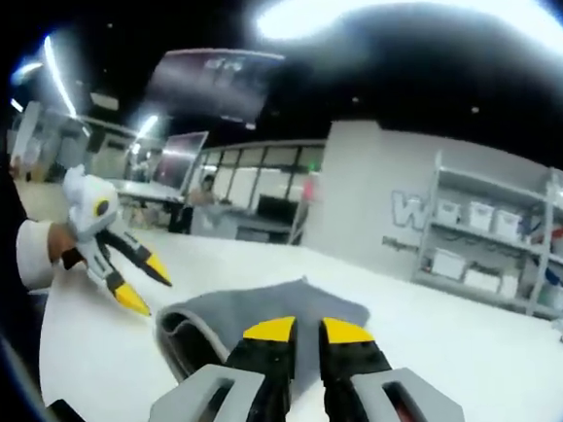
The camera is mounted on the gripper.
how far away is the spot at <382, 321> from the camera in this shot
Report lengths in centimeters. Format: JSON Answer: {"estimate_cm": 35.3}
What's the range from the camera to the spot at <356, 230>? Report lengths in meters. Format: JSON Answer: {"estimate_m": 2.733}
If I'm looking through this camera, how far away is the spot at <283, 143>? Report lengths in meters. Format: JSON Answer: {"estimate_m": 4.491}
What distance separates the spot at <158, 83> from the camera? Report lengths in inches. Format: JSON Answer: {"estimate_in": 26.4}
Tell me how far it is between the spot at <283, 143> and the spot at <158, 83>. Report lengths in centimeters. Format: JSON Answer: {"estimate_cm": 398.1}
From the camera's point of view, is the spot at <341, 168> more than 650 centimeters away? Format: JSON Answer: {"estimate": false}
